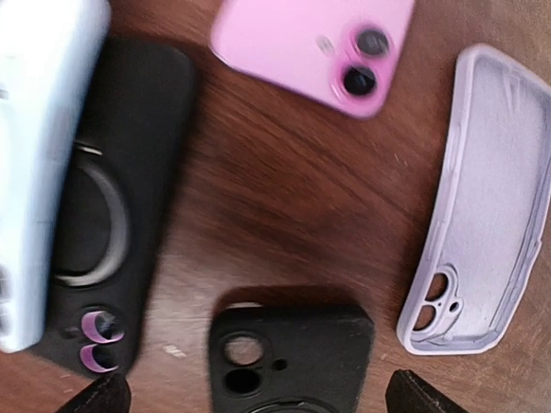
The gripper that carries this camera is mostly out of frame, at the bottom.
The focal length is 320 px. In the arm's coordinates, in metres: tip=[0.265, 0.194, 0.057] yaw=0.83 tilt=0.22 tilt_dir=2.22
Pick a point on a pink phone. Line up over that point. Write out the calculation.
Pink phone: at (333, 51)
Spot straight below the gripper: (253, 340)
Offset right in the image ≈ 0.033 m
Offset up in the image ≈ 0.115 m
Image right, in the arm's axes = (cos(yaw), sin(yaw)) = (cos(0.83), sin(0.83)) = (0.675, 0.738)
Image up, in the arm's axes = (-sin(yaw), cos(yaw)) = (-0.738, 0.675)
Move = offset right * image right + offset up * image up = 0.033 * (0.675, 0.738) + 0.115 * (-0.738, 0.675) = (-0.063, 0.102) m
New position = tip + move = (0.265, 0.194) + (-0.063, 0.102) = (0.202, 0.296) m
Distance to move = sqrt((-0.063)^2 + 0.102^2) = 0.120 m
Lined up already (within 0.02 m)? 0.120 >= 0.02, so no
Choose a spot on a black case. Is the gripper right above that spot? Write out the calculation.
Black case: at (299, 411)
Spot straight below the gripper: (253, 340)
Offset right in the image ≈ 0.021 m
Offset up in the image ≈ -0.047 m
Image right, in the arm's axes = (cos(yaw), sin(yaw)) = (cos(0.83), sin(0.83)) = (0.675, 0.738)
Image up, in the arm's axes = (-sin(yaw), cos(yaw)) = (-0.738, 0.675)
Move = offset right * image right + offset up * image up = 0.021 * (0.675, 0.738) + (-0.047) * (-0.738, 0.675) = (0.049, -0.016) m
New position = tip + move = (0.265, 0.194) + (0.049, -0.016) = (0.314, 0.178) m
Distance to move = sqrt(0.049^2 + (-0.016)^2) = 0.052 m
Lined up (within 0.02 m)? 0.052 >= 0.02, so no
